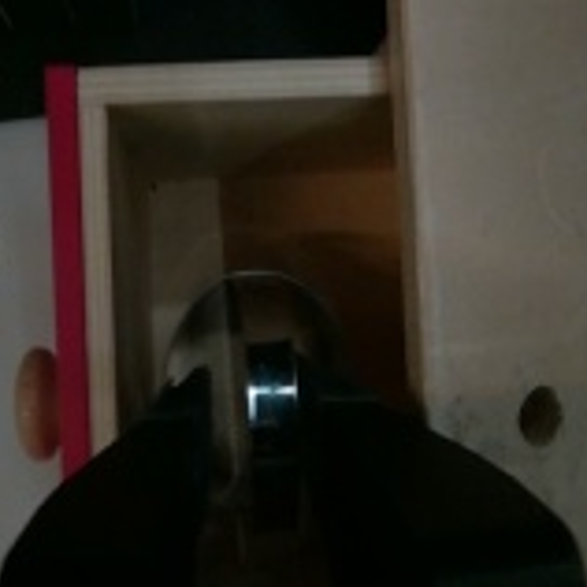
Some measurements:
Input: Estimate how far from the lens the surface at [373, 414] is. (Unit: cm) Reply in plain English.
Output: From where the picture was taken, the surface at [373, 414] is about 10.8 centimeters away.
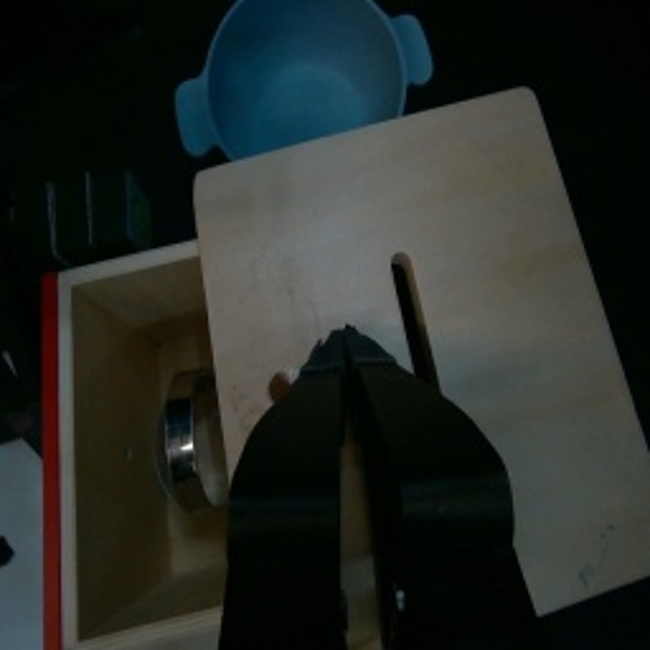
Input: Estimate how far from the lens the surface at [308, 468] is. (Unit: cm) Reply in plain English.
Output: From where the picture was taken, the surface at [308, 468] is about 7.6 centimeters away.
